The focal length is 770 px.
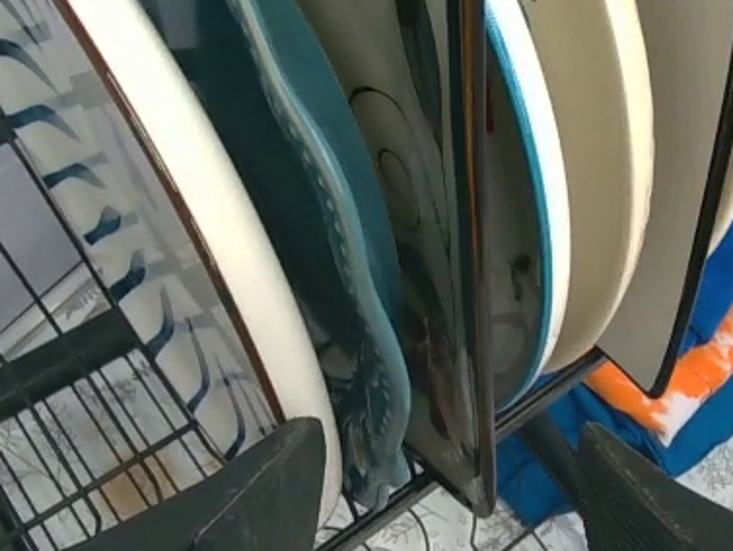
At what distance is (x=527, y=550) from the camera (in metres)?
0.442

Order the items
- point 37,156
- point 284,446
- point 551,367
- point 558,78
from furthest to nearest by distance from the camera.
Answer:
point 37,156 > point 551,367 > point 558,78 > point 284,446

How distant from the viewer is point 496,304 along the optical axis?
0.182 meters

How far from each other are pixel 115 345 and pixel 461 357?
0.351 m

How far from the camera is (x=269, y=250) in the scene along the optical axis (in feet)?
0.463

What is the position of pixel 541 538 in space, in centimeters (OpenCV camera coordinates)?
(10.7, 16.0, 44.6)

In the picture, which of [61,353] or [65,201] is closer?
[65,201]

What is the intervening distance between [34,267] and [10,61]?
30.2 cm

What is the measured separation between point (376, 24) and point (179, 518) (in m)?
0.105

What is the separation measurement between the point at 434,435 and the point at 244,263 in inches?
3.72

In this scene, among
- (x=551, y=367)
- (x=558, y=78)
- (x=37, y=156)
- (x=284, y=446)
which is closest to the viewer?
(x=284, y=446)

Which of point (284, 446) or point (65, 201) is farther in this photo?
point (65, 201)

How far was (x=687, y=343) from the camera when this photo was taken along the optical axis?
0.462 metres

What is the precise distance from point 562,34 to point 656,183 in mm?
52

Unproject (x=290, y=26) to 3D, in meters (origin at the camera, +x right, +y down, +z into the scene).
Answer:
(-0.013, -0.045, 0.145)

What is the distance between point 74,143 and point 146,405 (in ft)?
0.845

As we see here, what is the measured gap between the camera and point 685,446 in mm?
465

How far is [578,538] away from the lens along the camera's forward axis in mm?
448

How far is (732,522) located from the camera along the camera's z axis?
86mm

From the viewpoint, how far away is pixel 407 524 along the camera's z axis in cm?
44.8

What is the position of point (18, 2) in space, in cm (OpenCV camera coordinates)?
(-9.6, -7.5, 23.0)

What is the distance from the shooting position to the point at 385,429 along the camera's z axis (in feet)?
0.539

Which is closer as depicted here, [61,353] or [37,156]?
[37,156]
